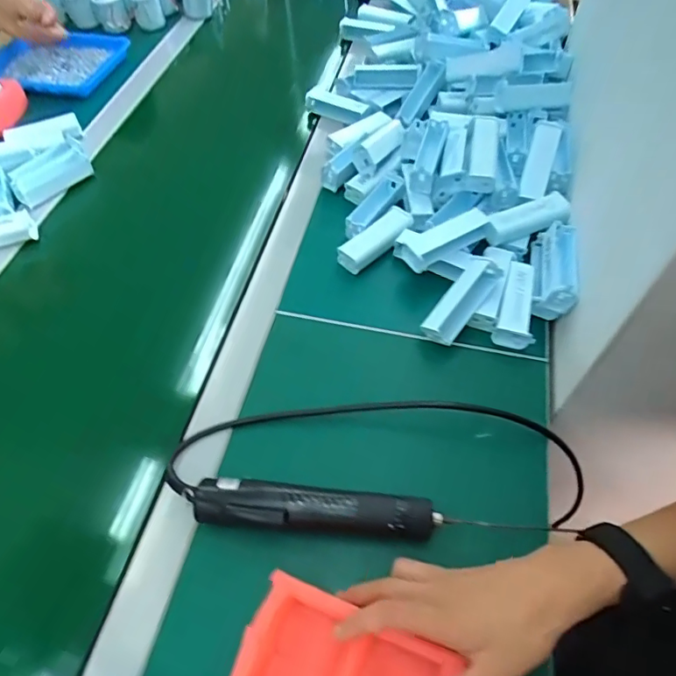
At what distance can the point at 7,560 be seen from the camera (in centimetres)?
74.3

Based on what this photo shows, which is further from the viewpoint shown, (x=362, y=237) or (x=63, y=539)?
(x=63, y=539)

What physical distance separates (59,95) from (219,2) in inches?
17.80

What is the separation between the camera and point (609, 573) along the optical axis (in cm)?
34.0

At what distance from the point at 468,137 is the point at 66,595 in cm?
87.6

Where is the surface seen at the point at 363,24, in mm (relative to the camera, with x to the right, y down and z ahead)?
(47, -572, 928)

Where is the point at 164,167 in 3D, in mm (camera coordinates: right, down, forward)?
(-424, -415, 1239)

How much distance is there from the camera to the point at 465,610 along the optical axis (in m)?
0.345

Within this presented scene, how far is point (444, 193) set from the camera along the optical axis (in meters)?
0.644

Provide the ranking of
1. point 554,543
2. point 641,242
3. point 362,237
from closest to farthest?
point 554,543 < point 641,242 < point 362,237

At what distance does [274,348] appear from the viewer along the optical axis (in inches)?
22.44

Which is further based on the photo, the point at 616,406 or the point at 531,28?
the point at 531,28

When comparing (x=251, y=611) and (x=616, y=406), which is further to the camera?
(x=616, y=406)

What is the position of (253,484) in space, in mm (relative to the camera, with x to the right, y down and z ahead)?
(-71, 123, 426)

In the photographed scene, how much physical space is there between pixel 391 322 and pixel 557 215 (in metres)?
0.230

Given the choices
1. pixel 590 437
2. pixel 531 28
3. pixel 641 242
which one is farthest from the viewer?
pixel 531 28

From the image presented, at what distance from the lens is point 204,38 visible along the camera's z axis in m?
1.086

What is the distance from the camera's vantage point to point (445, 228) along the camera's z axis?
1.933ft

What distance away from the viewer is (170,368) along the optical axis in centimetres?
128.4

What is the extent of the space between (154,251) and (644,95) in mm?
1098

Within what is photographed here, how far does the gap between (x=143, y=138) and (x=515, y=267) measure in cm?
96.3

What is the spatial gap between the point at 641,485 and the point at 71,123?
92.0 cm

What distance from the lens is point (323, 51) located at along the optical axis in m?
1.361
